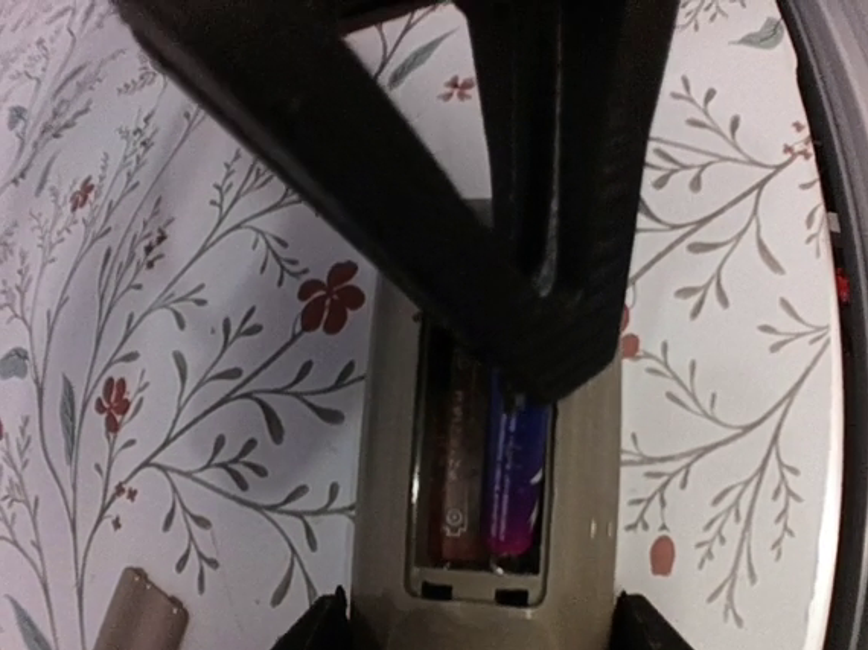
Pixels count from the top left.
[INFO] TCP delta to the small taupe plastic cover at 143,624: left: 0.087 m, then down: 0.019 m, then forward: 0.000 m
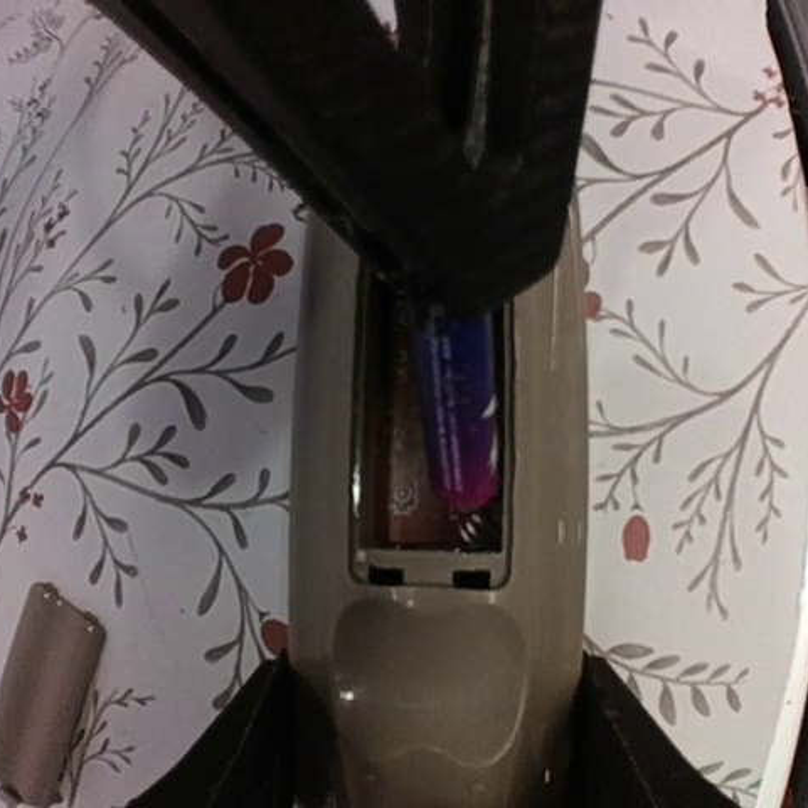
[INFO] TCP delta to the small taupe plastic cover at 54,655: left: 0.086 m, then down: 0.011 m, then forward: 0.005 m
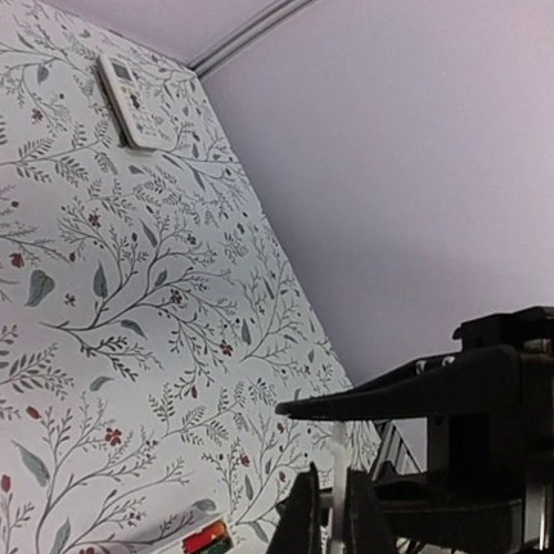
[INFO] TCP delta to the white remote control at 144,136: left: 0.200 m, then up: 0.029 m, then forward: 0.382 m
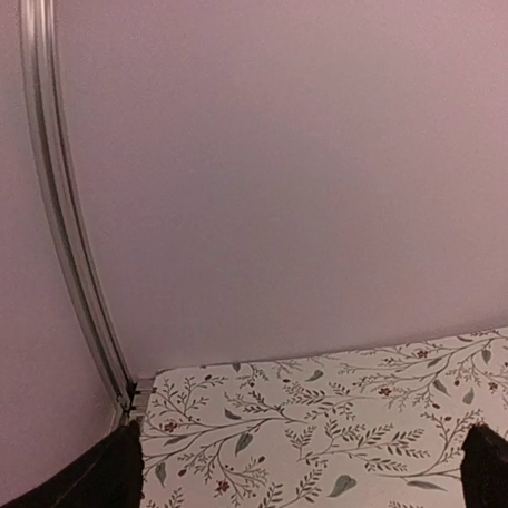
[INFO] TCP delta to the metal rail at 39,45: left: 0.272 m, then up: 0.165 m, then forward: 0.289 m
